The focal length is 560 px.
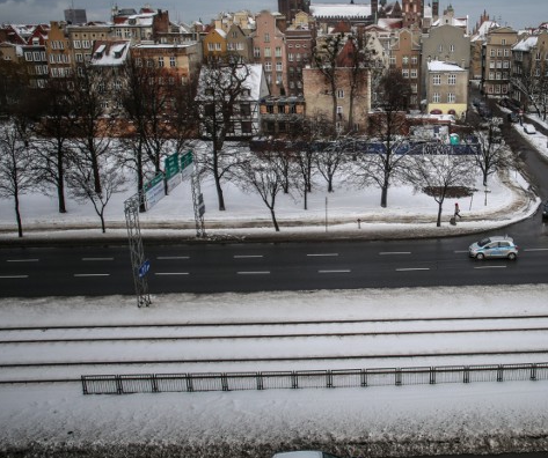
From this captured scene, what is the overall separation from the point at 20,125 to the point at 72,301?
28238 millimetres

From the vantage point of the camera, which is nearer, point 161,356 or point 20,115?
point 161,356

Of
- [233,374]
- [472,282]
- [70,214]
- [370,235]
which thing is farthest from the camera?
[70,214]

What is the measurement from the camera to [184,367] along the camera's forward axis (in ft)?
72.9

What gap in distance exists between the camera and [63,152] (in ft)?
146

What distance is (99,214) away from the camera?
39.9 m

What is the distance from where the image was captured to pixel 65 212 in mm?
44842

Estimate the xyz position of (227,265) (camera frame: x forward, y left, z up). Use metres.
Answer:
(33.26, 2.73, -2.14)

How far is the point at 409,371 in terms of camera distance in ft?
66.0

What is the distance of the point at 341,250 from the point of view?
35137mm

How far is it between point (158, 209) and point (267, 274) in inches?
645

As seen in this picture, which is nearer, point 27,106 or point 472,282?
point 472,282

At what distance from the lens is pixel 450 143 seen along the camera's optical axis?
196ft

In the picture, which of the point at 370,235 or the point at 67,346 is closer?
the point at 67,346

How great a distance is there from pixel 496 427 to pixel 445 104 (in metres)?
66.0

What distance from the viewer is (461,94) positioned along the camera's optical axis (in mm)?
77045

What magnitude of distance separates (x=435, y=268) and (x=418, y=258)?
1815 mm

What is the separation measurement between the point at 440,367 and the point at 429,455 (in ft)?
12.2

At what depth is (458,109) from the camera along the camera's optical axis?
77409 millimetres

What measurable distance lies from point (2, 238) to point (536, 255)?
35.3 m

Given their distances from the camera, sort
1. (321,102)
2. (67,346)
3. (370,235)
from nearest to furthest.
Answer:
(67,346) < (370,235) < (321,102)

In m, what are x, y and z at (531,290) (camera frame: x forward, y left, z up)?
(28.00, -12.96, -3.11)

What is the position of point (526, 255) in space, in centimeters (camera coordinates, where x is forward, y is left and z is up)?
(3345, -1524, -156)
